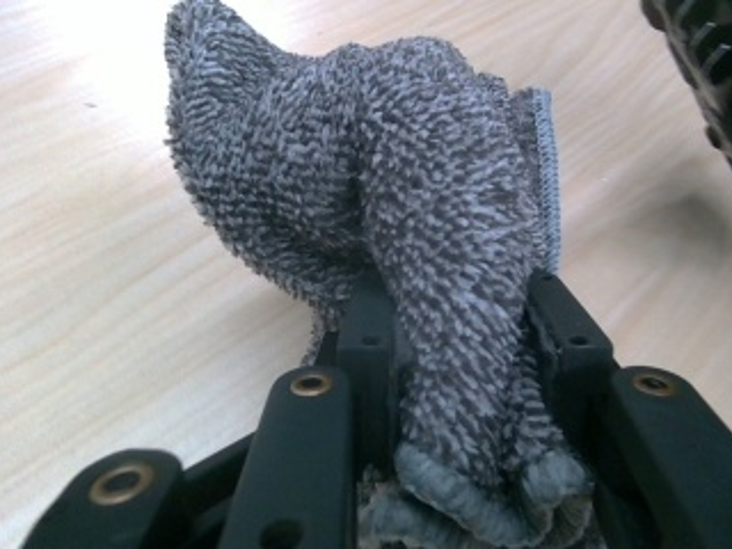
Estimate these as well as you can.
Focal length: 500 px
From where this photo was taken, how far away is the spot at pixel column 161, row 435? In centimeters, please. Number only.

17.9

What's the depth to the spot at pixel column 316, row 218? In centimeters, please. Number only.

9.4

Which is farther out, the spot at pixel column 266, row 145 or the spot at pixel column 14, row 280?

spot at pixel column 14, row 280

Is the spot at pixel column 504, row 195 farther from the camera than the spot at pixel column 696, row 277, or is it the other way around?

spot at pixel column 696, row 277

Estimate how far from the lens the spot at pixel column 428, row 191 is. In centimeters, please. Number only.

8.2

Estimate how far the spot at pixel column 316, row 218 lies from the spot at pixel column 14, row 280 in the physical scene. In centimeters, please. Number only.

17.0

